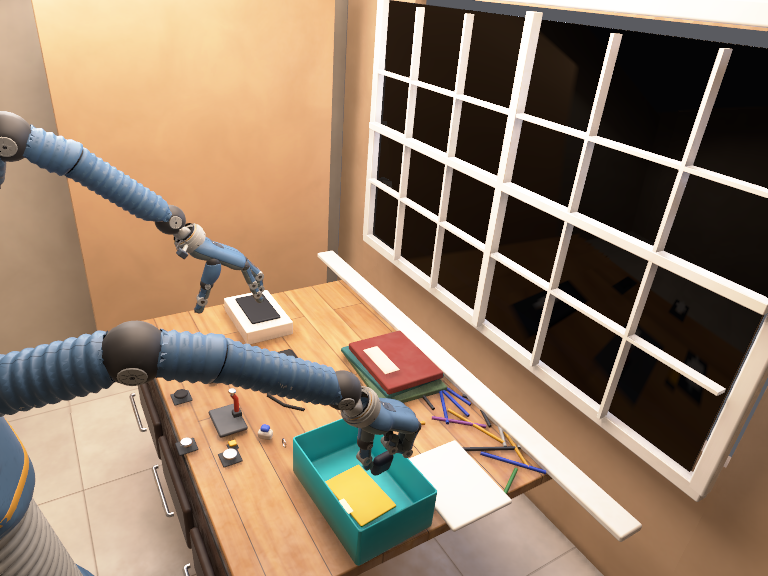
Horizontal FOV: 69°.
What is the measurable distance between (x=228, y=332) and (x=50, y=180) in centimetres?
138.4

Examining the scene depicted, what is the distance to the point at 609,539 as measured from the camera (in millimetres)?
2151

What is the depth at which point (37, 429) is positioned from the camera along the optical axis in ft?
8.749

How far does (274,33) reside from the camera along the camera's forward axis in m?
2.725

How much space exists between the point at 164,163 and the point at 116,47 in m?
0.539

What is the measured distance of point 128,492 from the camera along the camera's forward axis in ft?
7.841

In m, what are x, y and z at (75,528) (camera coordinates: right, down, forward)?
(-1.221, 0.952, 2.220)

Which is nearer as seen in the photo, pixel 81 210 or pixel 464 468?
pixel 464 468

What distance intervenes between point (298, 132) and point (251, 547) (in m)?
2.196

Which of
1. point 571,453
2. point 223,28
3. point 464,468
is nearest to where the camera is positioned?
point 464,468

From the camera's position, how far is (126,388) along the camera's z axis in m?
2.970

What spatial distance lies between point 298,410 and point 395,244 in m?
1.095

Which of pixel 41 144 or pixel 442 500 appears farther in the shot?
pixel 442 500

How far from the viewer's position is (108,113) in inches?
98.83

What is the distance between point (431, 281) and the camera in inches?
98.22

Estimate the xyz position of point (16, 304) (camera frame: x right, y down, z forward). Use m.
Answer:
(-1.946, 0.087, 2.971)

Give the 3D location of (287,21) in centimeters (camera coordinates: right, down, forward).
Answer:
(-47.0, -129.7, 273.1)

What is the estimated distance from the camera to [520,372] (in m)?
2.409

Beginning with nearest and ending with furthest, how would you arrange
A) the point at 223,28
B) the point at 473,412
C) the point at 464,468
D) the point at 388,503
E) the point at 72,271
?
1. the point at 388,503
2. the point at 464,468
3. the point at 473,412
4. the point at 223,28
5. the point at 72,271

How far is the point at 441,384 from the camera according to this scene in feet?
6.577

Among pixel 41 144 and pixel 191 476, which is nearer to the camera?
pixel 41 144

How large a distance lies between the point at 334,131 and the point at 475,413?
2.187m

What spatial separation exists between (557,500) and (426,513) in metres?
1.143
